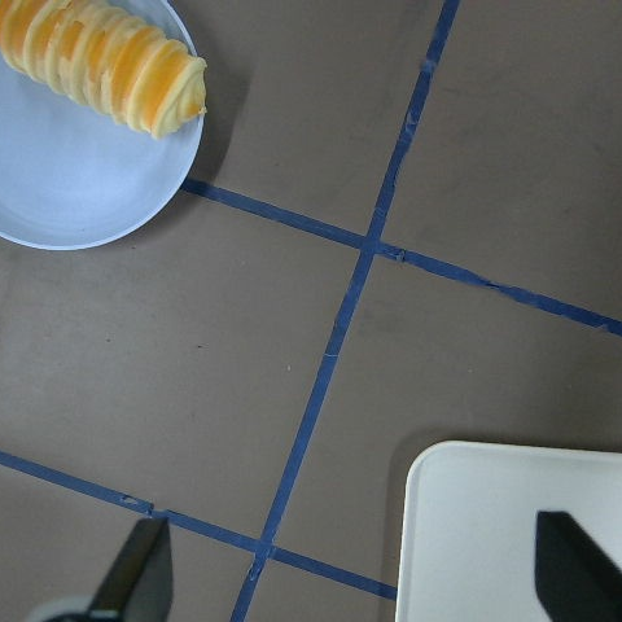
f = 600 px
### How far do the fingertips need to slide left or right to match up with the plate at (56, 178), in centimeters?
19.1 centimeters to the left.

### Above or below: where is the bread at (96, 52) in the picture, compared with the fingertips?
Above.

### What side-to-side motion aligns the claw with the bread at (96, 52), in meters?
0.142 meters to the left.

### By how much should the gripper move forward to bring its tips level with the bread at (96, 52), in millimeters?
229 millimeters.

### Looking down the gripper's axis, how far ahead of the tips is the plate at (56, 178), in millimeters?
278 millimeters.

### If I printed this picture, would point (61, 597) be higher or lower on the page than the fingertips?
Lower.

